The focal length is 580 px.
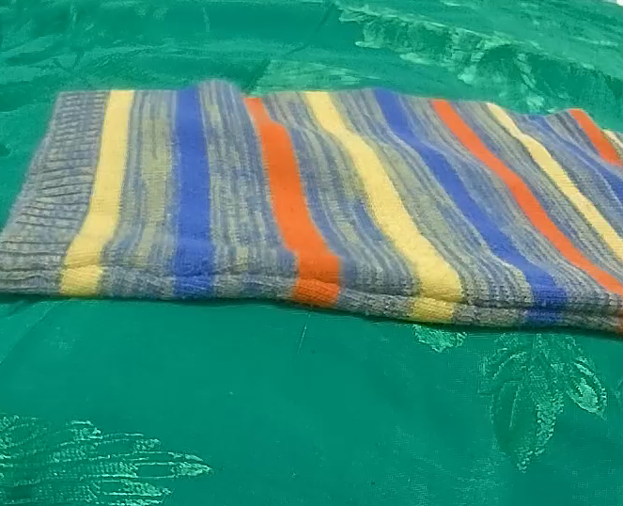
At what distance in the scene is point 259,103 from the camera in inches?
8.66

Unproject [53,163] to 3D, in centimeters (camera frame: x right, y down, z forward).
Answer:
(-8.1, -3.2, 17.3)

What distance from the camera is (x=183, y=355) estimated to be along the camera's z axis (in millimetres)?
122

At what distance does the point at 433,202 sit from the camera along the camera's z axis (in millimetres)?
172

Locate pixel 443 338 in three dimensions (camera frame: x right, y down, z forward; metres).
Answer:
(0.032, 0.019, 0.135)

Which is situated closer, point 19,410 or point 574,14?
point 19,410

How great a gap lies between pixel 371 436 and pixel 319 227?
0.198 feet

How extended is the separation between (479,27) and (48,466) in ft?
1.357

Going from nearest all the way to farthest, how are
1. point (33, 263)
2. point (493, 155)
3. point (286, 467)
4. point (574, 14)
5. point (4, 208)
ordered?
point (286, 467) → point (33, 263) → point (4, 208) → point (493, 155) → point (574, 14)

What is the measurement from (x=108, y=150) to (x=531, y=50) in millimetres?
305

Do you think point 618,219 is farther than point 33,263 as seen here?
Yes

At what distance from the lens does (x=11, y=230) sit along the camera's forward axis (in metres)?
0.141

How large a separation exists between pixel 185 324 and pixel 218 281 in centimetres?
1.3

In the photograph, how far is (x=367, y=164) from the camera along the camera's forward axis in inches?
7.14

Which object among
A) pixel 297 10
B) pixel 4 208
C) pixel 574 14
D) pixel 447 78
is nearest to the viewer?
pixel 4 208

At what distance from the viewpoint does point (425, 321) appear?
138 mm

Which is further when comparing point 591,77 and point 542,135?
point 591,77

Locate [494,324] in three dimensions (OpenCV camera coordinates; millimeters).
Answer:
(46, 16, 140)

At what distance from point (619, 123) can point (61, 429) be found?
0.321m

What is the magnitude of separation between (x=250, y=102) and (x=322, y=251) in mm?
99

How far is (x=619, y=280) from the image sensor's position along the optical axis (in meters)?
0.152

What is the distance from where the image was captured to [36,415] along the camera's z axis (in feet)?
0.344

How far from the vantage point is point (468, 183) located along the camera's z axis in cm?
18.4
